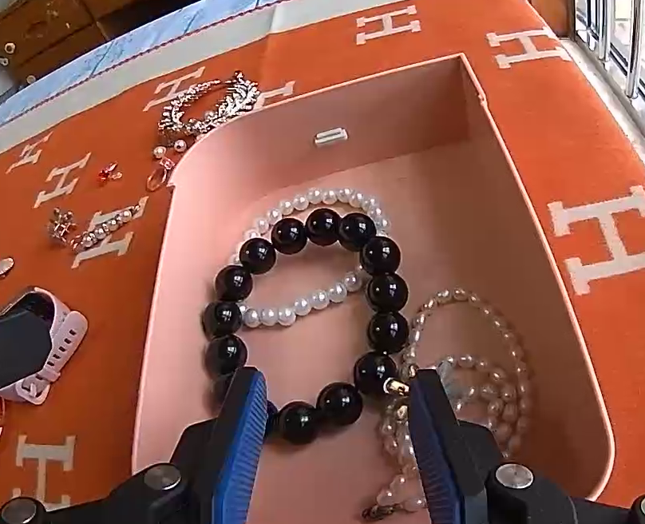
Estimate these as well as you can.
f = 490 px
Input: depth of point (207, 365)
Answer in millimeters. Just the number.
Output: 183
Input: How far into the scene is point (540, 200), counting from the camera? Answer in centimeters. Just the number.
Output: 19
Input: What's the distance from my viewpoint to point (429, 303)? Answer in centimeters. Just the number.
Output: 18
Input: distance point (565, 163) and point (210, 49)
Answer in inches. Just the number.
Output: 12
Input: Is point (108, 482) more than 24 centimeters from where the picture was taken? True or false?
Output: False.
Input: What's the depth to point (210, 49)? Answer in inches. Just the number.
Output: 15
